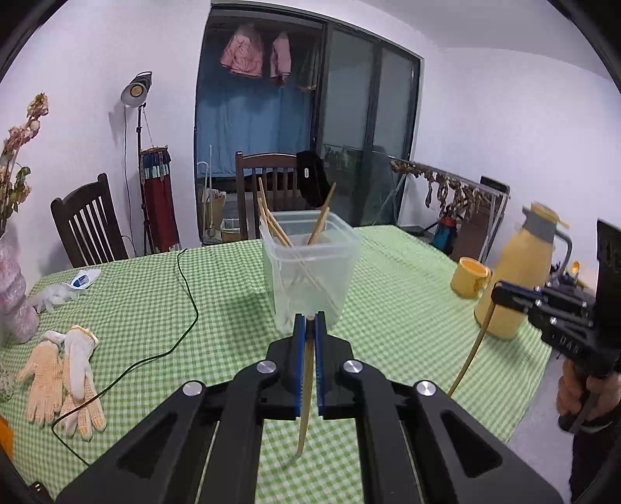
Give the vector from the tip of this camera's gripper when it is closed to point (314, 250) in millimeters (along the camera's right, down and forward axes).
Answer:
(10, -50, 207)

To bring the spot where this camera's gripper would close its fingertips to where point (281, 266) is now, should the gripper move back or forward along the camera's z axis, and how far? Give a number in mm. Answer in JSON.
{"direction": "forward", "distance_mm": 209}

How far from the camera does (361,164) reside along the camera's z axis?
236.3 centimetres

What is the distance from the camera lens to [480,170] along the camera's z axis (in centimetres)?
193.9

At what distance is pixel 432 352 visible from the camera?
0.386 meters

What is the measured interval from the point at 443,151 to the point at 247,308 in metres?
2.862

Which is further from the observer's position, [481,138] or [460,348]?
[481,138]

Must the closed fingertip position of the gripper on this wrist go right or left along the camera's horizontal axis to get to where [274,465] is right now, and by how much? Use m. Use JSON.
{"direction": "left", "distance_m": 0.040}

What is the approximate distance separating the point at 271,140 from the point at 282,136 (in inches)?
6.04

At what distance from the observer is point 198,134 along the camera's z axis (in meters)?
2.474

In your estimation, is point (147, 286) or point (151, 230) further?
point (151, 230)

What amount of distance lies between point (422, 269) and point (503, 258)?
27.4cm

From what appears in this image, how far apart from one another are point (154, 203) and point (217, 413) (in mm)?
1704

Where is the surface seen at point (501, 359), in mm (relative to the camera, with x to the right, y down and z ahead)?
(417, 211, 354)

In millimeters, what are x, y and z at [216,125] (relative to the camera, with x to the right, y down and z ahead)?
(-1152, -1727, 2501)

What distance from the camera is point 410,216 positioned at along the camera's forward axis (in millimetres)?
2917

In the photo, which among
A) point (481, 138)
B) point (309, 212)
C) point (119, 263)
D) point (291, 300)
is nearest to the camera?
point (291, 300)

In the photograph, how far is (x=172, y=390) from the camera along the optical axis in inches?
10.92

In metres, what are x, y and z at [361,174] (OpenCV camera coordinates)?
(0.583, -0.939, 2.416)

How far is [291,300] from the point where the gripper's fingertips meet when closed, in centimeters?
25.4

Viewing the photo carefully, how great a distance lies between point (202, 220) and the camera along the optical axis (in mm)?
2119

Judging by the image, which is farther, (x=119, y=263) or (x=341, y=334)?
(x=119, y=263)

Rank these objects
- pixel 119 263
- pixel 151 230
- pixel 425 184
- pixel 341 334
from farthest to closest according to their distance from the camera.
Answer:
pixel 425 184 > pixel 151 230 > pixel 119 263 > pixel 341 334

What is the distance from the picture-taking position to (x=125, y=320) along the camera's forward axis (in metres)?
0.372

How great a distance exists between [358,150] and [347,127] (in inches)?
11.09

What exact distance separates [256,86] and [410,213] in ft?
8.534

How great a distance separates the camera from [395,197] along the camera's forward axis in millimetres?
2703
